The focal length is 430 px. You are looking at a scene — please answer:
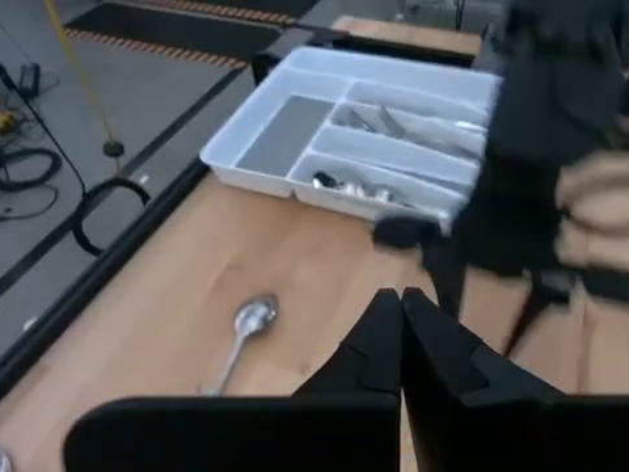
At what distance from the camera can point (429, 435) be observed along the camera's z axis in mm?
71

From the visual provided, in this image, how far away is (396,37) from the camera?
789 mm

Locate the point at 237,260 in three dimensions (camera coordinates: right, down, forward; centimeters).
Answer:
(-8.5, 2.8, 49.3)

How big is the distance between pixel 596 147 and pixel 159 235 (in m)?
0.469

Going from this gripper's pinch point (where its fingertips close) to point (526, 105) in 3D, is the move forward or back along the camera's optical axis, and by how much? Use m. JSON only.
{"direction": "forward", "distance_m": 0.101}

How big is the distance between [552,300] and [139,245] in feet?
1.463

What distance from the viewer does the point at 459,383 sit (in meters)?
0.059

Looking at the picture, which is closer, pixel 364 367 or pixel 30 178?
pixel 364 367

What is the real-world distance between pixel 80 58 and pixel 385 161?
8.848 ft

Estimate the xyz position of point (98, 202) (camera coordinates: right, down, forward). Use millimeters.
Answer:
(-819, -127, 1708)

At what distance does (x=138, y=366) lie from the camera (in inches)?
16.67

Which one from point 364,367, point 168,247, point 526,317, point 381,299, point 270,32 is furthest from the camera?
point 270,32

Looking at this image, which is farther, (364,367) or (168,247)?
(168,247)

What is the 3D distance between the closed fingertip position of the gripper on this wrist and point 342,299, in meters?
0.341

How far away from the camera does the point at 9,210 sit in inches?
73.16

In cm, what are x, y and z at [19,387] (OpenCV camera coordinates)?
(-27.7, 14.3, 42.5)

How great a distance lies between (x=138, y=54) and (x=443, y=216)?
2645mm

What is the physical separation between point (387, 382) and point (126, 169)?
6.817 ft

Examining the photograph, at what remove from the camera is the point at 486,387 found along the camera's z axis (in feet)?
0.189

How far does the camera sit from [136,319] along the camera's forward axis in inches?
18.03

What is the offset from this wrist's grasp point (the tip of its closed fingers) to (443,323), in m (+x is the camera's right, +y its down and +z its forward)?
(0.004, -0.003, -0.026)

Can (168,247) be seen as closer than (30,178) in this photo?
Yes

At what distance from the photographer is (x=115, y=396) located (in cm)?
40.7

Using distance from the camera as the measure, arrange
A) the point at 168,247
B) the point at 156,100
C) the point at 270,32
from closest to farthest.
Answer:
1. the point at 168,247
2. the point at 156,100
3. the point at 270,32

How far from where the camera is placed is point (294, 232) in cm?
51.0

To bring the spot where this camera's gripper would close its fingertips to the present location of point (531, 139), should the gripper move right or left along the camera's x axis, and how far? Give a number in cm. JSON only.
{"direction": "right", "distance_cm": 8.8}

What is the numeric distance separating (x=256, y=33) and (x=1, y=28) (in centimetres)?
165.9
